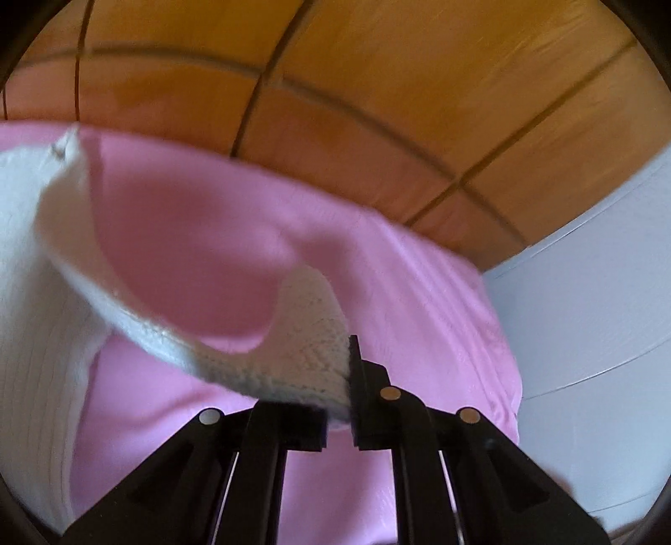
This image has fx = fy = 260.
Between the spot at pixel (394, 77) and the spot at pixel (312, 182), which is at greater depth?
spot at pixel (312, 182)

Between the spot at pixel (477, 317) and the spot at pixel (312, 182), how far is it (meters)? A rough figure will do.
0.44

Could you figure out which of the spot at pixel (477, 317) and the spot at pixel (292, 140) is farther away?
spot at pixel (477, 317)

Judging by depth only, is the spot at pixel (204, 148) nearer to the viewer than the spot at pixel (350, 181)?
yes

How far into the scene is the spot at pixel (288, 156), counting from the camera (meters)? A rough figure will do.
0.34

